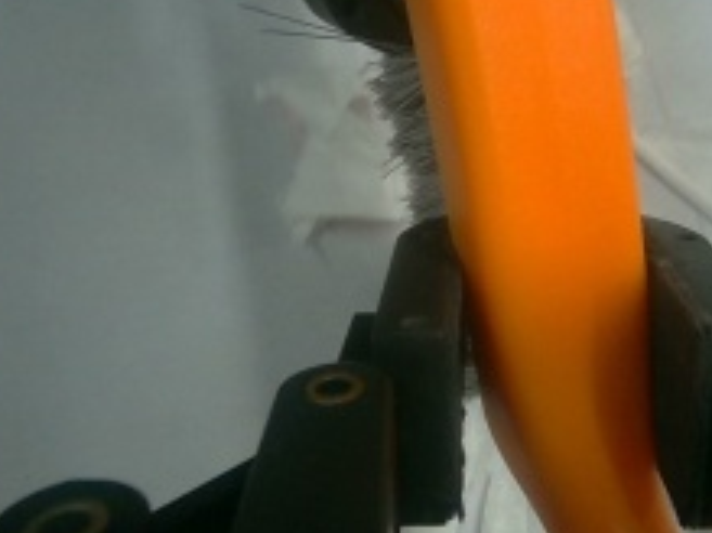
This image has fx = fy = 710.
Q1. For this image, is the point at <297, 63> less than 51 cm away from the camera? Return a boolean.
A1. True

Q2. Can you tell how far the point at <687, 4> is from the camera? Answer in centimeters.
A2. It's 21.7 cm away.

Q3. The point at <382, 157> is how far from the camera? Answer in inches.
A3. 8.1 in or so.

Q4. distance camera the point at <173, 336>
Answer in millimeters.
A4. That's 194 mm.

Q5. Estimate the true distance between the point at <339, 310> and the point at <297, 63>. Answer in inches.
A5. Close to 3.0 in.

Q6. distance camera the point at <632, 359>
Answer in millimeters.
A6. Roughly 83 mm.

